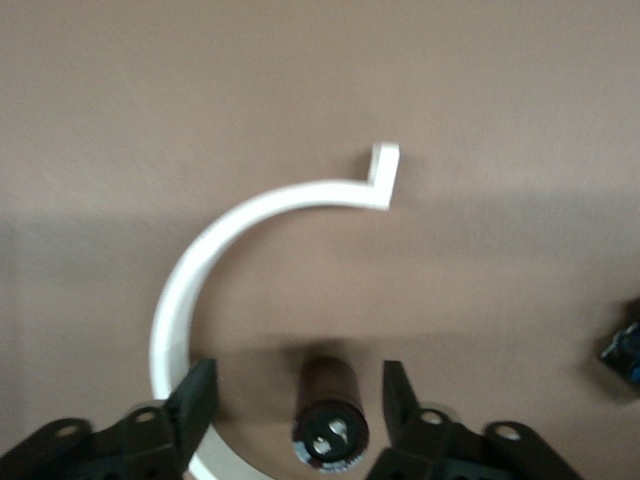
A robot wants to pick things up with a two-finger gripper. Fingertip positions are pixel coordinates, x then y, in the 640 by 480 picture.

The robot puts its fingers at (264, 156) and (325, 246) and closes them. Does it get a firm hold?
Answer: Yes

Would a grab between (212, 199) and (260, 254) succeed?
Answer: Yes

